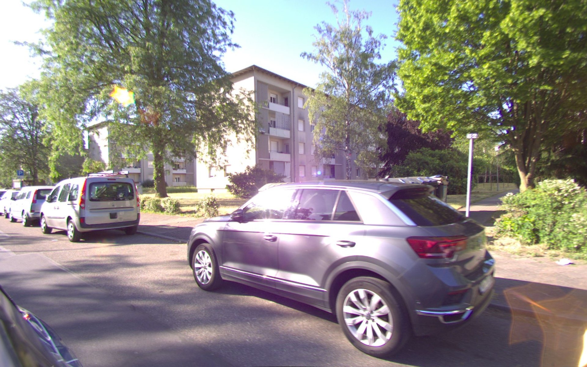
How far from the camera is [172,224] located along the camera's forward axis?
11.0 meters

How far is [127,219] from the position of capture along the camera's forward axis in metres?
9.08

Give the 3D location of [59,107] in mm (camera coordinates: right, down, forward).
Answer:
(-14747, -4675, 19599)

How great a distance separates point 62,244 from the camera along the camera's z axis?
7756 millimetres

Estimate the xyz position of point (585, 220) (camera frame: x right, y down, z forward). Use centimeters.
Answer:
(522, 65, 538)

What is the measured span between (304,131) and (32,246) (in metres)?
32.7

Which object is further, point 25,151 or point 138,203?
point 25,151

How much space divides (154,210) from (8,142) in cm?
4534

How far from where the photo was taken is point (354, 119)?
27730 millimetres

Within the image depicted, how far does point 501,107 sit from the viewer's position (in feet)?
29.8

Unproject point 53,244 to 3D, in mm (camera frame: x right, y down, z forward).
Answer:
(-5974, 1535, 7734)

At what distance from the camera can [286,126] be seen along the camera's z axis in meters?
36.2

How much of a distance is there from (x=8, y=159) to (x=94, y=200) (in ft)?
160

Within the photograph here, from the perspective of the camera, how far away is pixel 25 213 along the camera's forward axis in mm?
11853

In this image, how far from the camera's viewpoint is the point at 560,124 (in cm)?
930

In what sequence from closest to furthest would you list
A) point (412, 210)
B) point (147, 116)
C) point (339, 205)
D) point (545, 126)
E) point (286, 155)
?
point (412, 210), point (339, 205), point (545, 126), point (147, 116), point (286, 155)

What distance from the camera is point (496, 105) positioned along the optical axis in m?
9.73

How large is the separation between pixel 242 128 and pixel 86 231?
73.3ft

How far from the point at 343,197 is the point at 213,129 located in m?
20.0

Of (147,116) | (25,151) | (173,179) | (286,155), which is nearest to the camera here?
(147,116)

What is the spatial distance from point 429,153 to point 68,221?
82.4 ft

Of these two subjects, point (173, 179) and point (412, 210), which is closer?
point (412, 210)

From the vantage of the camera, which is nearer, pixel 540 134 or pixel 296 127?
pixel 540 134
